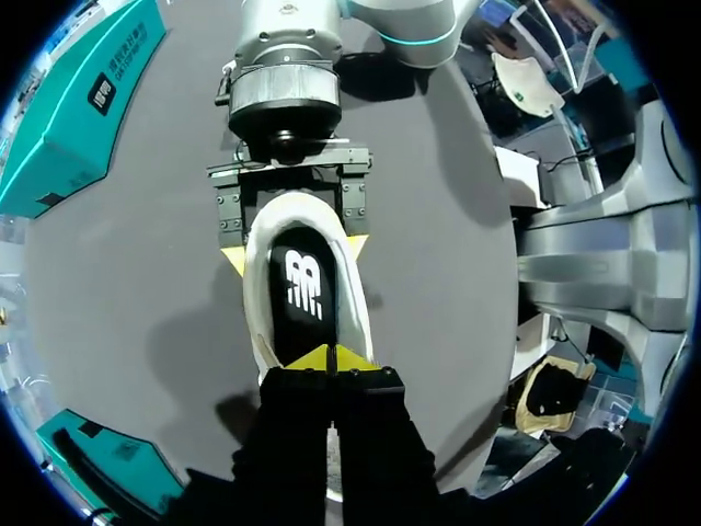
Query: How far apart are pixel (401, 90) and the black insole at (301, 287) in real space, point to point? Round it.
Result: Around 12 inches
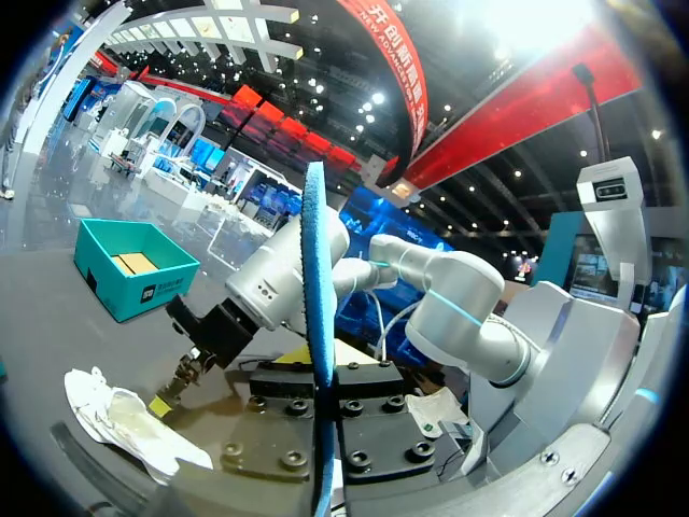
Query: How far apart are pixel (319, 133) and pixel (526, 213) in real space, point to point? Round it.
Result: Around 282 inches
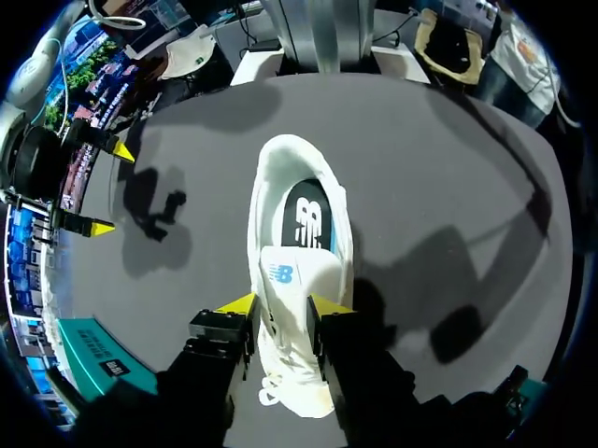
Query: How far apart are pixel (422, 306) and the insole at (306, 218) in real space, point to point? Round it.
Result: Around 7 inches
